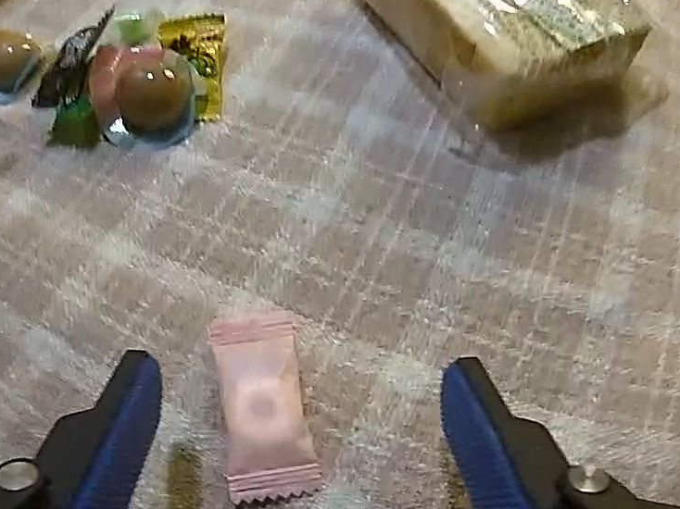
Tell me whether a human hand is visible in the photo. No, there is no human hand in view.
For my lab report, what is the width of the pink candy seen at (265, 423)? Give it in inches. 0.8 inches.
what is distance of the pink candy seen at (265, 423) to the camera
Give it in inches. 5.3 inches.
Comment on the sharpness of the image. The image is somewhat soft and grainy, with streaky blur across the cloth and the objects near the top.
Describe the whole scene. A gripper with two dark, blue-padded fingers is over a checked cloth in brownish-pink and whitish tones, with a small pink wrapped packet lying between the fingers. At the upper left is a cluster of shiny wrapped items with rounded brown parts and green, pink and gold colours. A pale, blocky item that looks wrapped in clear plastic sits at the upper right.
